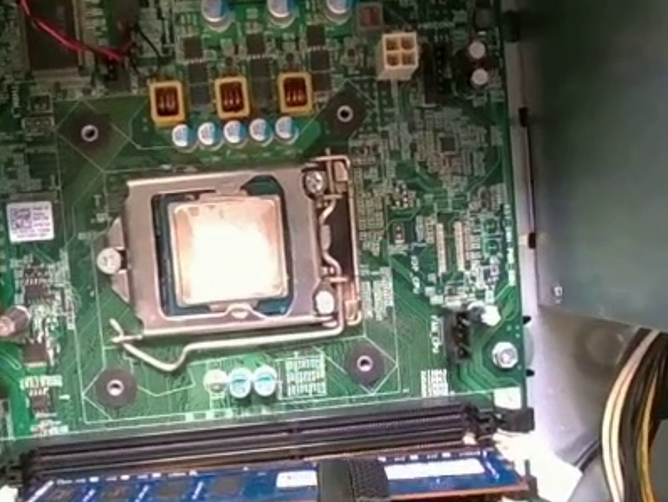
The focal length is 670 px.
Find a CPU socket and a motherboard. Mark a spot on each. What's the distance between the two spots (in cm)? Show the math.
CPU socket: at (239, 249), depth ≈ 19.2 cm
Motherboard: at (153, 138), depth ≈ 19.2 cm
Difference in the image plane ≈ 4.1 cm
Depth difference = 19.2 - 19.2 = 0.0 cm
Distance = √(difference in the image plane² + depth difference²) = √(4.1² + 0.0²) = 4.1 cm
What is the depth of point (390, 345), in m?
0.201
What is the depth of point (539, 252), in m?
0.207
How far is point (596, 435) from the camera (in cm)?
21.4
